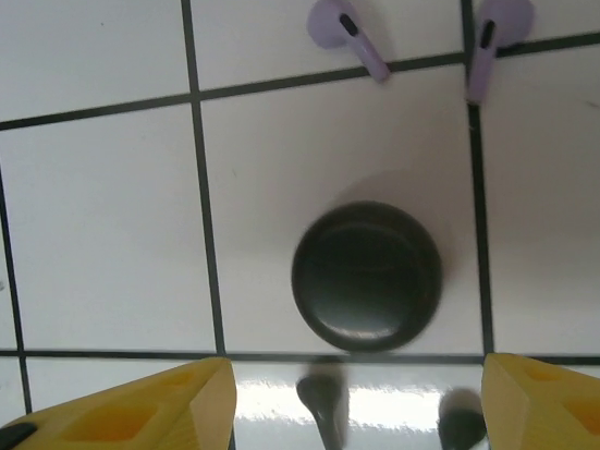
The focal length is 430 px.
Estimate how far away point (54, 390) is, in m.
0.19
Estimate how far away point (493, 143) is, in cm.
13.8
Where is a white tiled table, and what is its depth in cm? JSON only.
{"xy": [99, 227], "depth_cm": 17.6}
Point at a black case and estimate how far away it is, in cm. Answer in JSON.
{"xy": [367, 276], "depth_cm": 13.7}
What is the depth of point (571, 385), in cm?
7.3
